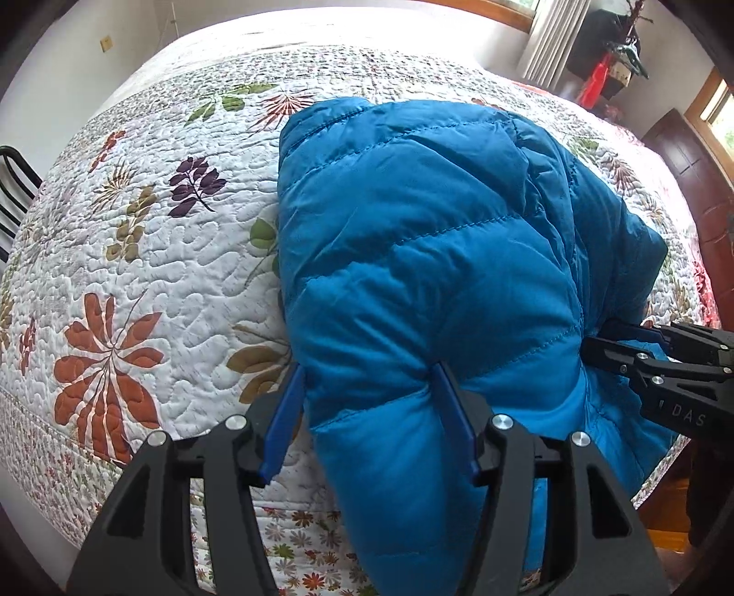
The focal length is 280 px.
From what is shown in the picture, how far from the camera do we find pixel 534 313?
11.3 centimetres

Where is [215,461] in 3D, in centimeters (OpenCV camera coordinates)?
(-3.9, 4.1, 5.5)

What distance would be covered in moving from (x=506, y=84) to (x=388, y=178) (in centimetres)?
52.1

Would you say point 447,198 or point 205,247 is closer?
point 447,198

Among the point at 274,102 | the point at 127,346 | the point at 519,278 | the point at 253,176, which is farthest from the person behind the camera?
the point at 274,102

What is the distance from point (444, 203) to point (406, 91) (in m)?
0.301

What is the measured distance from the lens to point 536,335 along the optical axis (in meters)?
0.114

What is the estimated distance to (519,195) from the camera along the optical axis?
0.397 ft

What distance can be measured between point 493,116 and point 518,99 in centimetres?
36.9

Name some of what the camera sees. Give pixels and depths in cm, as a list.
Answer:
- bed [152, 256]: 19.0 cm
- puffy blue quilted jacket [413, 238]: 11.8 cm

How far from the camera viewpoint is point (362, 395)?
0.363 ft

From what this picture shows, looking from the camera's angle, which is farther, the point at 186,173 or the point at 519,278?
the point at 186,173

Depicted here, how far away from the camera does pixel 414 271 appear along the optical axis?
11.6cm

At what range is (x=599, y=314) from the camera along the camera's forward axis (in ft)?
0.455

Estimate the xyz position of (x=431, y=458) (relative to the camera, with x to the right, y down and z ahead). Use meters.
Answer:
(0.025, 0.061, 0.096)

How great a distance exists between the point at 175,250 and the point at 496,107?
0.446 meters

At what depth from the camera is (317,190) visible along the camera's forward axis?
134 mm

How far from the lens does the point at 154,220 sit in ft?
0.667
